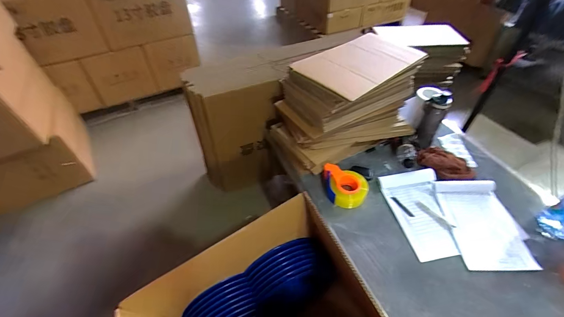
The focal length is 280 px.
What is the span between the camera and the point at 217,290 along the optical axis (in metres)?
0.863

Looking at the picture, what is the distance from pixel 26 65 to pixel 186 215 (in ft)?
3.476

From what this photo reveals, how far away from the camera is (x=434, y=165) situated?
1075 millimetres

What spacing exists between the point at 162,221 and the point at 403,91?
4.155 ft

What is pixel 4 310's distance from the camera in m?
1.169

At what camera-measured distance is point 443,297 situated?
755 millimetres

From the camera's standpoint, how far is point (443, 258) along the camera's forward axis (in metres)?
0.834

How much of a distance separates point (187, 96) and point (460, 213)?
1.059 metres

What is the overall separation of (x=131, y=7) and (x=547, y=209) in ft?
6.825

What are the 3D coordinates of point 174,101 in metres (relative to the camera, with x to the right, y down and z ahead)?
(-0.806, -0.431, 2.101)

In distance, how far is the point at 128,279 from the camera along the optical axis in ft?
4.188

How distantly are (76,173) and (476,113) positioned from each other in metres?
2.187

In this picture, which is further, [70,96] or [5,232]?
[70,96]

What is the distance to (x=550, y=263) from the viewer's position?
34.07 inches

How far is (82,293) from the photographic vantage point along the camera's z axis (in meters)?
1.247

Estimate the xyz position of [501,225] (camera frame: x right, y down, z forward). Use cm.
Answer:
(70.8, 21.5, 90.1)

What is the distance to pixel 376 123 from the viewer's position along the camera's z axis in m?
1.071

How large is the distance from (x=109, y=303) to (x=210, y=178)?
716 mm

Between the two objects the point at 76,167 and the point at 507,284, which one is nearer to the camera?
the point at 507,284

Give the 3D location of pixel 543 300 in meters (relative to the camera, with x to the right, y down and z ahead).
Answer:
(0.697, 0.379, 0.747)

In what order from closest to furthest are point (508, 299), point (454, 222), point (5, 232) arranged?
point (508, 299)
point (454, 222)
point (5, 232)

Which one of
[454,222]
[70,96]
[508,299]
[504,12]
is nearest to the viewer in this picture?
[508,299]

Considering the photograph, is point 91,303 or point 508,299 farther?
point 91,303
